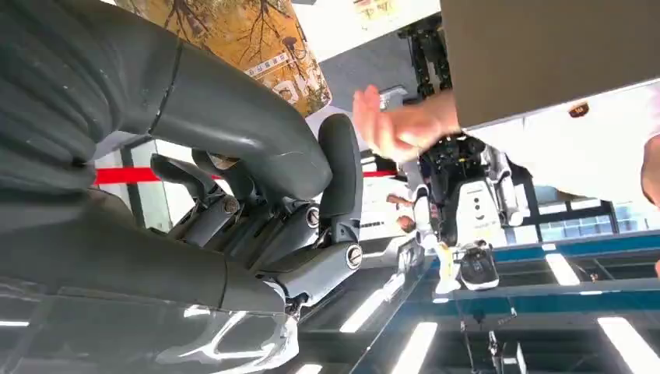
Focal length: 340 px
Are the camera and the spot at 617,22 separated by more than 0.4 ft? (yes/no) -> Yes.
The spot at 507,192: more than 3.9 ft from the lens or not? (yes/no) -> Yes.
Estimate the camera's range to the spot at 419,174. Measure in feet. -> Approximately 6.6 ft.
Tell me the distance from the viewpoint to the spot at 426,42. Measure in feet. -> Looks like 7.1 ft.
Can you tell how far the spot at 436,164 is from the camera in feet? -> Maybe 6.8 ft.
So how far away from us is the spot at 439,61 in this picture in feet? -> Maybe 7.1 ft.
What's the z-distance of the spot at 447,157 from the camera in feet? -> It's about 6.7 ft away.
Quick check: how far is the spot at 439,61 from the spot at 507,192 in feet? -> They're about 3.0 ft apart.
